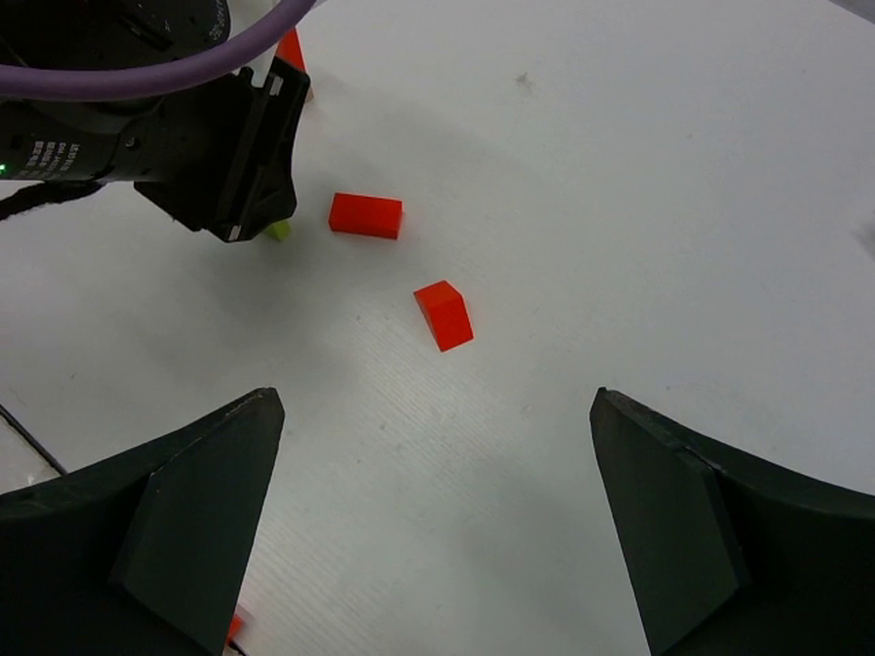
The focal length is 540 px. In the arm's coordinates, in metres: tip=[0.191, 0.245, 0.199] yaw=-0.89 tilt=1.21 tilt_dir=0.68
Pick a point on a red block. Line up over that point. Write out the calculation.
Red block: pixel (442, 304)
Spot straight below the gripper: (431, 470)
Error right in the picture ~ 0.006 m
Error up in the picture ~ 0.103 m
Picture right, in the arm's axes = (cos(yaw), sin(yaw)) = (cos(-0.89), sin(-0.89)) = (0.629, -0.777)
Picture up, in the arm's axes = (-sin(yaw), cos(yaw)) = (0.777, 0.629)
Move = error right * picture right + error up * picture up = 0.006 * (0.629, -0.777) + 0.103 * (0.777, 0.629) = (0.084, 0.060) m
Target = tip + move = (0.191, 0.245) + (0.084, 0.060) = (0.275, 0.305) m
Distance to move = sqrt(0.084**2 + 0.060**2) = 0.103 m
Lined up before the move (within 0.02 m)? 0.103 >= 0.02, so no
